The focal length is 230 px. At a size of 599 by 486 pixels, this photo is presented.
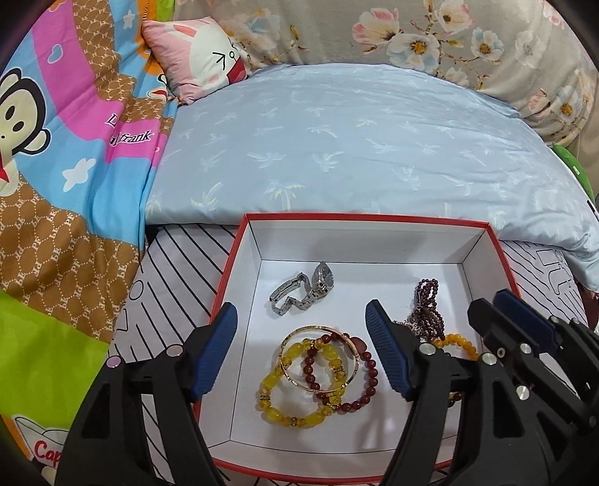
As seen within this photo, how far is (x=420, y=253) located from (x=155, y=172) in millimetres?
365

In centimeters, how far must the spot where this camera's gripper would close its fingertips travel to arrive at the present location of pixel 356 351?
7.5

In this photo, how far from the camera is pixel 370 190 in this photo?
0.786ft

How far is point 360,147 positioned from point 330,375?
0.932ft

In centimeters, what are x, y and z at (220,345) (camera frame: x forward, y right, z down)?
(8.9, -3.4, 4.5)

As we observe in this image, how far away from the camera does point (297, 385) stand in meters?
0.149

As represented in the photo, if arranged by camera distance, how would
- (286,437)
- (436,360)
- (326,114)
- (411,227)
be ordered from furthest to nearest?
(326,114) > (411,227) > (286,437) > (436,360)

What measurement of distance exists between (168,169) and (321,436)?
0.372m

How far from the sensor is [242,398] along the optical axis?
5.82 inches

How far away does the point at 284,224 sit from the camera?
0.619ft

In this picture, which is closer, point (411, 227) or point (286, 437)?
point (286, 437)

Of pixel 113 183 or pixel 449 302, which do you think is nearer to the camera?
pixel 449 302

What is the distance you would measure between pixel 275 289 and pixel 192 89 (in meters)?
0.647

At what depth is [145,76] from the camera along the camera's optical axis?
39.6 centimetres

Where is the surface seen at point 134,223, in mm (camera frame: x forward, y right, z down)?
(238, -211, -24)

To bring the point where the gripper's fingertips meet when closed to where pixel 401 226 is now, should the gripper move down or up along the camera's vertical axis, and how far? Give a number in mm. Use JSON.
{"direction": "up", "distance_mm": 48}

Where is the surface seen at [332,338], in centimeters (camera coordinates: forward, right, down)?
(17.3, 2.6, 7.7)

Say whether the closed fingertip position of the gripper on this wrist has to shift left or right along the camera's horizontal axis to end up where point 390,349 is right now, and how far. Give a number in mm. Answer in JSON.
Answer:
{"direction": "right", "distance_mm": 37}

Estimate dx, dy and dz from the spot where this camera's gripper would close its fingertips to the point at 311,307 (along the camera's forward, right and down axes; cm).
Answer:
(6.7, 1.1, 2.2)

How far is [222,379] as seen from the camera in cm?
13.4

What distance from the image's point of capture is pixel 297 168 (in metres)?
0.267

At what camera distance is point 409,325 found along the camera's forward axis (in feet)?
0.570

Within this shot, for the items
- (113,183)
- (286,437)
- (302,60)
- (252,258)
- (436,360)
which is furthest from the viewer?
(302,60)

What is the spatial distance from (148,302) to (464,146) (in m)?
0.539

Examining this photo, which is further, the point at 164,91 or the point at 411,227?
the point at 164,91

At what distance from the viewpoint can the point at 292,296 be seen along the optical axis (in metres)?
0.200

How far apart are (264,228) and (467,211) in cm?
22.6
